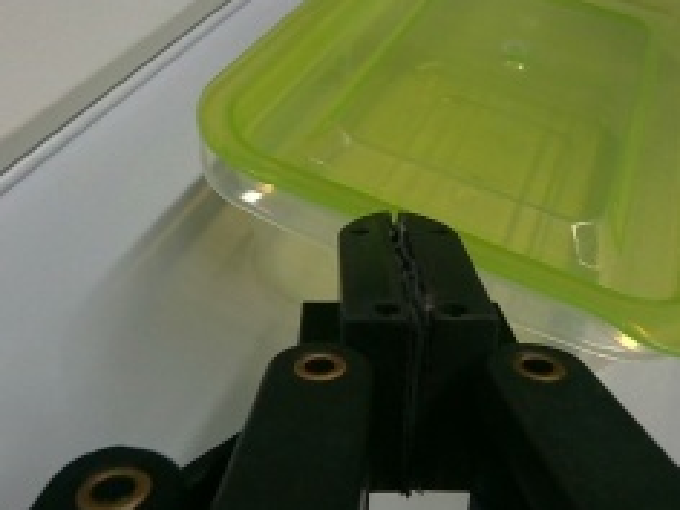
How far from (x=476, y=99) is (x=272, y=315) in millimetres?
114

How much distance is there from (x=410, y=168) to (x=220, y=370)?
0.089 meters

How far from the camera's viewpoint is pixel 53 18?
20.9 cm

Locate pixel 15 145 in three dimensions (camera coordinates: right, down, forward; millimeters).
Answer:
(-90, -30, 172)

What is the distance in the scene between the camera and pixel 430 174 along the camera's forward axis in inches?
7.65

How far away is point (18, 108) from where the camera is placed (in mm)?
177

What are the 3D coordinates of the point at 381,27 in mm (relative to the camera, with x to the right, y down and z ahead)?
(14, -76, 209)

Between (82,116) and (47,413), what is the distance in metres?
0.099

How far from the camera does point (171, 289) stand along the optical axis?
15.8cm

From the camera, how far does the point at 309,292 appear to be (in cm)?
16.2

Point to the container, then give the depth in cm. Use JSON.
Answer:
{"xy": [502, 119], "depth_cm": 21.3}

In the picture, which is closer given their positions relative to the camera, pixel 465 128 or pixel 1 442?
pixel 1 442

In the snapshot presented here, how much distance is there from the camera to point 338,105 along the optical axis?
202 mm

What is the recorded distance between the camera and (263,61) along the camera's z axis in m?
0.157

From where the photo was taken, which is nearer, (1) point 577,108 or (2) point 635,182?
(2) point 635,182

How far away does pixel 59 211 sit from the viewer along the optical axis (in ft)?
0.560

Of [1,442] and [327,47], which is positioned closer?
[1,442]

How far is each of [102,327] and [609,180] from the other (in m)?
0.153
